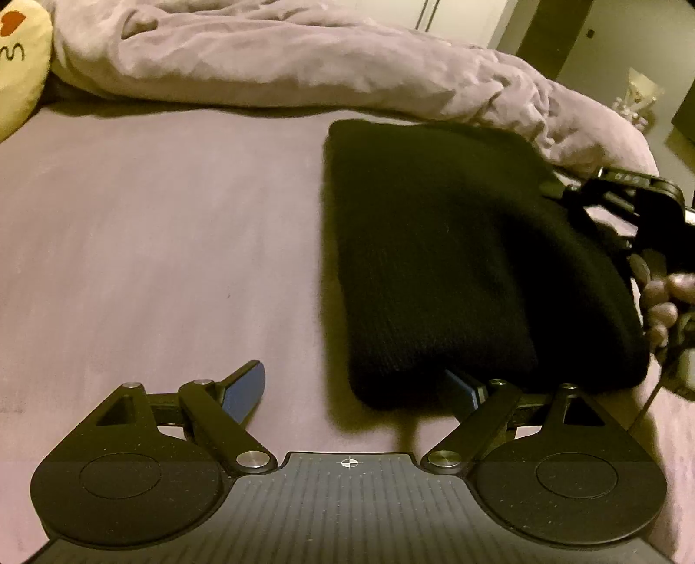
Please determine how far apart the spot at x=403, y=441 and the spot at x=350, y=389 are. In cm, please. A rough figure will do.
It's about 4 cm.
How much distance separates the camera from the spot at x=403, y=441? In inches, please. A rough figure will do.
6 in.
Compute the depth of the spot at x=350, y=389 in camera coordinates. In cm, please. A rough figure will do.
I'd estimate 17 cm.
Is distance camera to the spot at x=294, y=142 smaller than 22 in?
yes
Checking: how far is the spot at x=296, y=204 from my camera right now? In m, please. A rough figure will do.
That's 0.27 m.
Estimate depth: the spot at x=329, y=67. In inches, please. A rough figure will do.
About 14 in.
